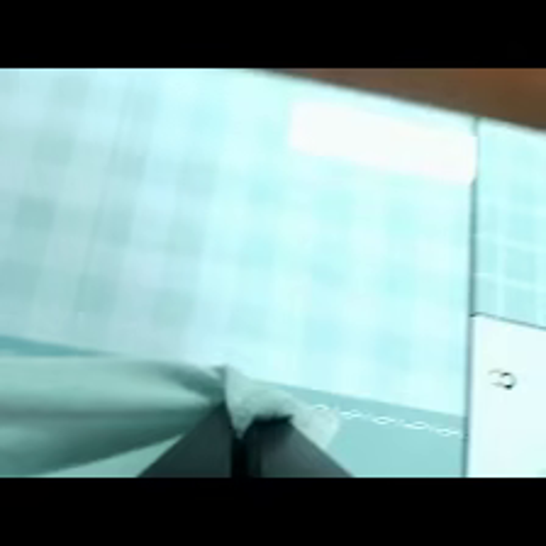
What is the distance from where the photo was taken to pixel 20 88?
62.9cm

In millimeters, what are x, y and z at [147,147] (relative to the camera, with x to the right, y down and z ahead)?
(-101, -177, 630)

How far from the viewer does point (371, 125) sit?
67.8 cm

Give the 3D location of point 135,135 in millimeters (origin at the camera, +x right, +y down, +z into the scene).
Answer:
(-115, -191, 632)

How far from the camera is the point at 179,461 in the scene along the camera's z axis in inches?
5.48

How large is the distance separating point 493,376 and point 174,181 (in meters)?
0.414

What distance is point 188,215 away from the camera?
614 millimetres

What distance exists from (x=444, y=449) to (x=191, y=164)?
41.1 cm

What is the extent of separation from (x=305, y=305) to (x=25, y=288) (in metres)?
0.292

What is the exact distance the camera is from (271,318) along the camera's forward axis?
0.594 meters

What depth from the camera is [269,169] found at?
0.644m

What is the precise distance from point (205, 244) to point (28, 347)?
0.691 feet

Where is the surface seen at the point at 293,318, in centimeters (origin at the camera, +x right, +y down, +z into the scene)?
(6.1, 1.5, 59.7)

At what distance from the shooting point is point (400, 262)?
634mm

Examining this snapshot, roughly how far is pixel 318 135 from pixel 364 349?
0.261 m

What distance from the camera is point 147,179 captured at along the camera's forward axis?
24.36 inches

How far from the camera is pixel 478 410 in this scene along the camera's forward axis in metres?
0.604

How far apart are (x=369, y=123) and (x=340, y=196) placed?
0.357 ft
